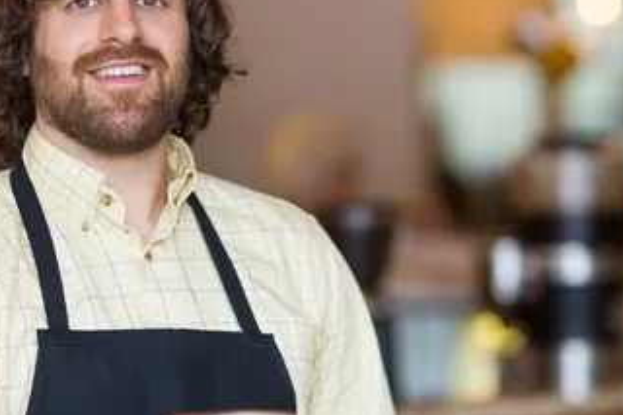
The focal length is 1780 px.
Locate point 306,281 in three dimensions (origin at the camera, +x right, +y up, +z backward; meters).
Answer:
(-0.01, -0.09, -2.05)

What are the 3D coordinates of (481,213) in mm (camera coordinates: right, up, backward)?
(1060, -37, -11139)

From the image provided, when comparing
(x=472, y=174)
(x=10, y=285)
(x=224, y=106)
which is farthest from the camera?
(x=472, y=174)

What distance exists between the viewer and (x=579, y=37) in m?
11.1

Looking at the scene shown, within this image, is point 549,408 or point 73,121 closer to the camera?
point 73,121

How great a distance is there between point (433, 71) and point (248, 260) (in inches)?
377

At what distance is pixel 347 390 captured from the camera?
2061 mm

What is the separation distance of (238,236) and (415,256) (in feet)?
13.7

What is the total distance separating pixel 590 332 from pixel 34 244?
2798mm

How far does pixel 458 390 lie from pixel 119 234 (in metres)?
2.20

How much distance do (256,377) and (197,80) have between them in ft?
1.50

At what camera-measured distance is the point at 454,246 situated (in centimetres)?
662

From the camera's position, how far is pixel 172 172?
2.04 metres

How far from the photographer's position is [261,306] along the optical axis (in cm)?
199

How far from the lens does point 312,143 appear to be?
6.69 metres

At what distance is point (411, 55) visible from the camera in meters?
7.91

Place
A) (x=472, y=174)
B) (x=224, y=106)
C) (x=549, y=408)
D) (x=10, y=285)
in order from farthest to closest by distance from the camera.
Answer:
(x=472, y=174) > (x=224, y=106) > (x=549, y=408) > (x=10, y=285)

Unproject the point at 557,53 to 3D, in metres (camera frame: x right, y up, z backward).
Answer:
(0.80, 0.50, -5.81)

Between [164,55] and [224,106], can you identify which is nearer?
[164,55]

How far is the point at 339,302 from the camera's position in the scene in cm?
207

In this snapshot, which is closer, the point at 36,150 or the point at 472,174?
the point at 36,150

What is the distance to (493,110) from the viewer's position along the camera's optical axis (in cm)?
1156

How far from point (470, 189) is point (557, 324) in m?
6.81
